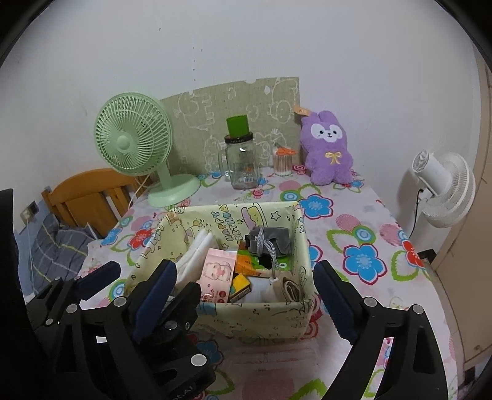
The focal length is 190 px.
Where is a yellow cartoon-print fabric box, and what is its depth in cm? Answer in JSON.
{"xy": [255, 323], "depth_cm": 15.6}
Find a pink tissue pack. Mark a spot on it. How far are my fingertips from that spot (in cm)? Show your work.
Where the fingertips would meet: pixel (246, 262), depth ≈ 12.9 cm
Pink tissue pack: pixel (215, 278), depth ≈ 22.3 cm
Ahead = object depth - fingertip depth = 22.3 - 12.9 = 9.4 cm
Right of the fingertips ≈ -3.7 cm
Down from the fingertips ≈ 4.8 cm
Straight-line distance = sqrt(ahead^2 + right^2 + down^2) = sqrt(9.4^2 + (-3.7)^2 + 4.8^2) = 11.2 cm
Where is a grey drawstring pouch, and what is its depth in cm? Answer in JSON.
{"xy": [272, 238], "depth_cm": 22.6}
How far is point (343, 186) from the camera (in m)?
0.442
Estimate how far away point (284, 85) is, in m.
0.449
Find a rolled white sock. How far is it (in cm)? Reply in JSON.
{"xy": [276, 288], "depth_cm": 15.7}
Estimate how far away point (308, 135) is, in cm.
45.4
